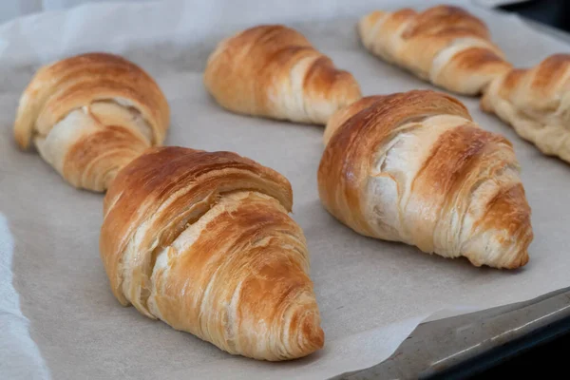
how wide the golden brown croissant at x=212, y=252 is?
Probably around 7.9 cm.
What's the z-distance of the golden brown croissant at x=212, y=252 from the camera?
Estimated at 43.1 cm.
